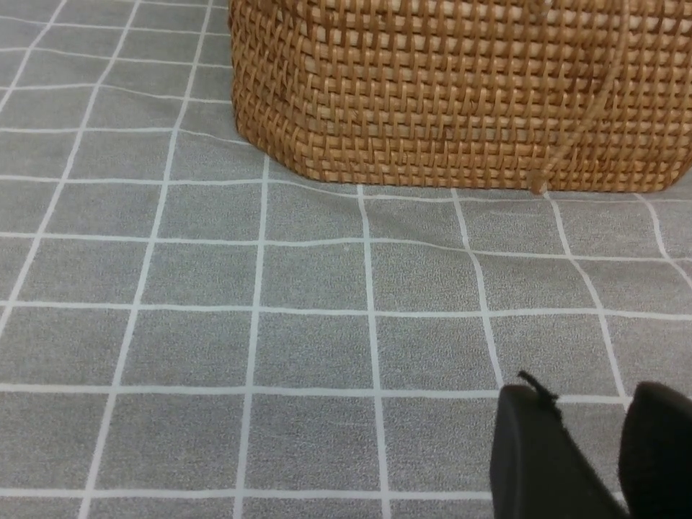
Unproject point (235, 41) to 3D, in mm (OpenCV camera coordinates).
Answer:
(-56, -110, 329)

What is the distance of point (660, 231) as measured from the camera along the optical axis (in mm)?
330

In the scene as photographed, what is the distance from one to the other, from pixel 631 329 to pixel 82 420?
0.223 m

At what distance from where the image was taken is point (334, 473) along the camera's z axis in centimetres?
22.2

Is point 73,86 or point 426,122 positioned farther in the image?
point 73,86

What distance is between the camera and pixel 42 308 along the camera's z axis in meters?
0.261

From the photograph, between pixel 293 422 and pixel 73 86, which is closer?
pixel 293 422

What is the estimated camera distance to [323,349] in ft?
0.852

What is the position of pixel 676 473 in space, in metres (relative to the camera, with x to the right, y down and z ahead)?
(0.051, 0.033, 0.102)

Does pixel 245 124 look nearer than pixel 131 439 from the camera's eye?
No

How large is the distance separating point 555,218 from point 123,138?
0.228 m

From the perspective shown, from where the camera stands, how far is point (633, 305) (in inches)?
11.47

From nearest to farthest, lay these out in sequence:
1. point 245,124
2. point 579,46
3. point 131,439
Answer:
point 131,439, point 579,46, point 245,124

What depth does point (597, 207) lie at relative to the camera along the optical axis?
0.339 meters

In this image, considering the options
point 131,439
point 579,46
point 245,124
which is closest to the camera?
point 131,439

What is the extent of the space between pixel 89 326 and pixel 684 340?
24.7 centimetres

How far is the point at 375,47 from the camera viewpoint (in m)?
0.287

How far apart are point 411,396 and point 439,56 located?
15.0 centimetres

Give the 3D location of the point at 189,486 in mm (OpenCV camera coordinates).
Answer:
(-52, 75, 214)

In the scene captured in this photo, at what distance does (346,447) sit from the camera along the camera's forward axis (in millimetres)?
230

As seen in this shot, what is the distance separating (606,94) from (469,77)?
2.55 inches

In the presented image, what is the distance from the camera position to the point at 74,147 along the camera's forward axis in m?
0.336

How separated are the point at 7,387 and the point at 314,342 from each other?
0.114 metres
